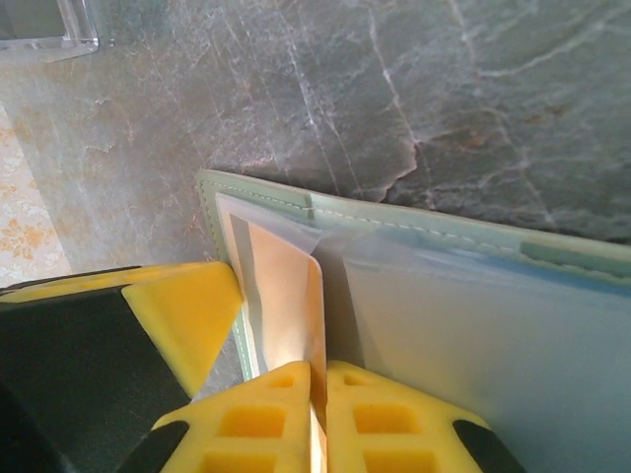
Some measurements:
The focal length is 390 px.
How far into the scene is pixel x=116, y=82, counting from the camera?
Roughly 15.6cm
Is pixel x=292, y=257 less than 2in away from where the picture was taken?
Nope
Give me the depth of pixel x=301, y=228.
Roughly 9.1cm
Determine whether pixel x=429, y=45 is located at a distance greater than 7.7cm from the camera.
Nope
